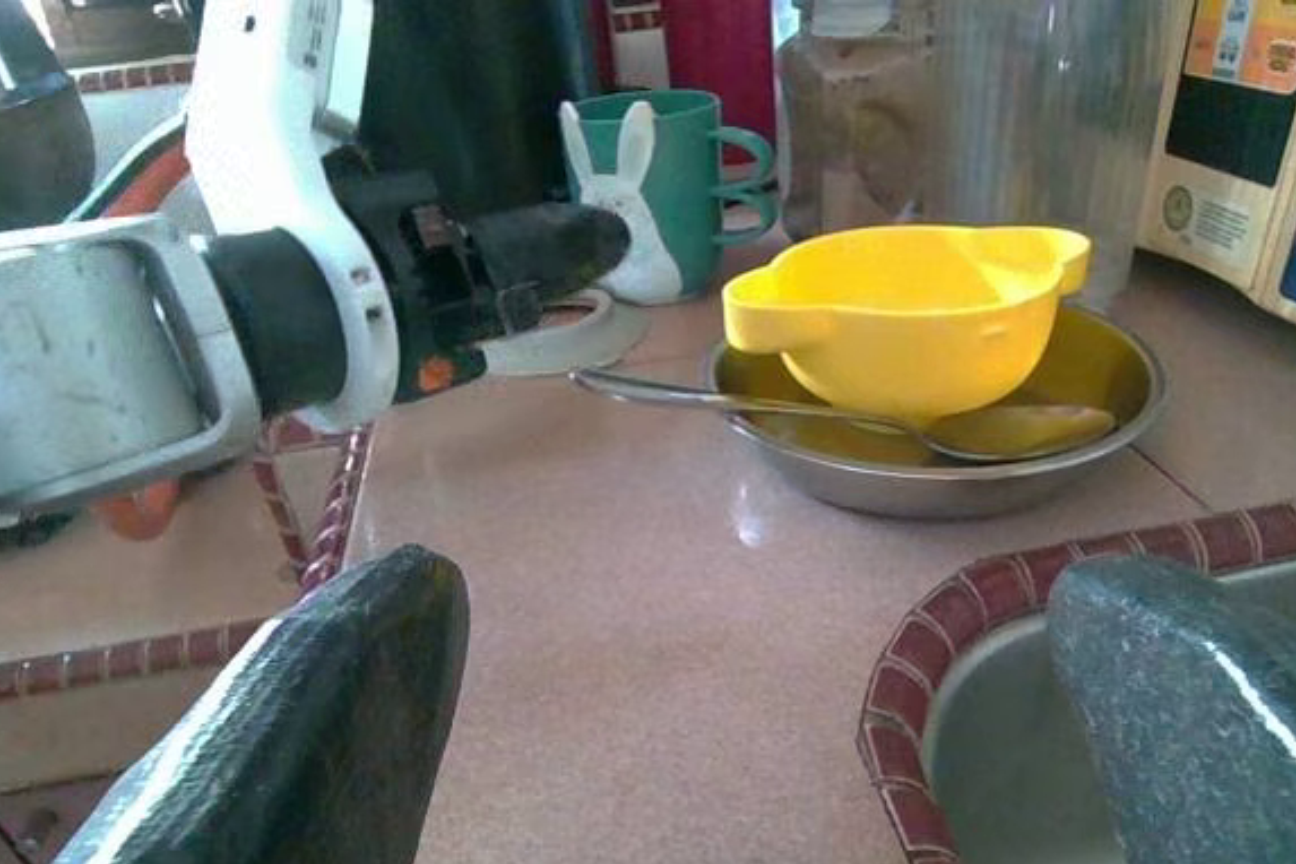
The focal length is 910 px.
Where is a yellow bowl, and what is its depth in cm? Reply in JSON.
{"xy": [917, 326], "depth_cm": 29.9}
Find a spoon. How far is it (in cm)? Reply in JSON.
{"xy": [1012, 430], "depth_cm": 31.5}
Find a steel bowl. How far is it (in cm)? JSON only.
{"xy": [851, 464], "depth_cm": 28.2}
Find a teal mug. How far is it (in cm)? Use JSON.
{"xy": [645, 148], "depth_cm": 42.6}
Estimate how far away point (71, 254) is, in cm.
18.1
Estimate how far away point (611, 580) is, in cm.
29.2
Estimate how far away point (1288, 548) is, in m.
0.29
